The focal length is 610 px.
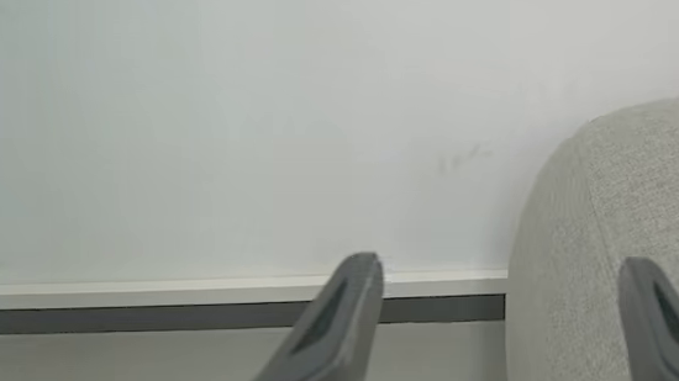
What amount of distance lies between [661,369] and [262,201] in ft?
1.890

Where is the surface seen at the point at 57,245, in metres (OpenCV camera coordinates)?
(-0.282, 0.060, 0.712)

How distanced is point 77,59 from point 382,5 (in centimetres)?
26.3

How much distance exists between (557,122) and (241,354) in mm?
424

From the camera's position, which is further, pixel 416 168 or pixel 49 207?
pixel 49 207

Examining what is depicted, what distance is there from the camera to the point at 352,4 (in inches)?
20.22

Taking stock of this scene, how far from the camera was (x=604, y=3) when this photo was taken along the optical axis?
46.7 centimetres

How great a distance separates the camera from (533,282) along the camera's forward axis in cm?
33.1

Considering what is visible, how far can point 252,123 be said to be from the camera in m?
0.592

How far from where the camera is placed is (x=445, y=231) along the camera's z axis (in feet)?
2.044

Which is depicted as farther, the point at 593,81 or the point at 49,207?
the point at 49,207

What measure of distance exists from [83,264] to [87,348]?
0.102 metres

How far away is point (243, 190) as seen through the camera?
635 millimetres

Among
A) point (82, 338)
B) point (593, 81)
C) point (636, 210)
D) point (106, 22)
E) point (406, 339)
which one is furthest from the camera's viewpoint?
point (82, 338)

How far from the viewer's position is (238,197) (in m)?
0.642

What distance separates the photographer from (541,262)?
1.072 feet

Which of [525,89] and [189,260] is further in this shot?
[189,260]

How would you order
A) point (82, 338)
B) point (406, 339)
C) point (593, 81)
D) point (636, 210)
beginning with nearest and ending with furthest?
point (636, 210) < point (593, 81) < point (406, 339) < point (82, 338)

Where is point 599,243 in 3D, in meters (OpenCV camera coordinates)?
(0.126, 0.025, 0.279)

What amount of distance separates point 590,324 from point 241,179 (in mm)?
431

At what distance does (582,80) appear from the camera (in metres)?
0.506

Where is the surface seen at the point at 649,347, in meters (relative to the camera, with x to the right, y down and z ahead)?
(0.045, 0.023, 0.080)

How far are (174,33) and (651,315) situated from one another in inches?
20.71
